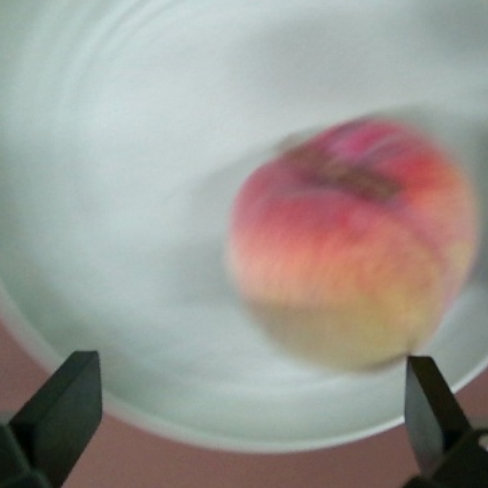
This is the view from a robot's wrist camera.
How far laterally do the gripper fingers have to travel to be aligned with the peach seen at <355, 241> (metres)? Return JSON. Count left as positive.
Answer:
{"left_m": -0.032}
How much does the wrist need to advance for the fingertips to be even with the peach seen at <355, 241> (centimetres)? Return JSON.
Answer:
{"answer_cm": 1.0}
